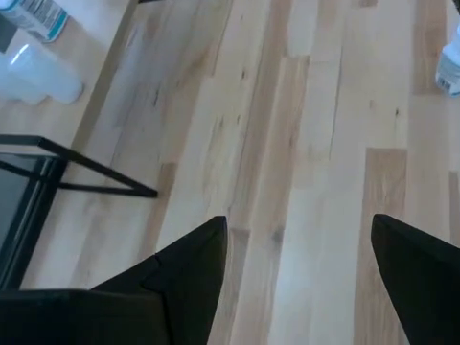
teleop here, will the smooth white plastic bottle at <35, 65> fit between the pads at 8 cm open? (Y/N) Y
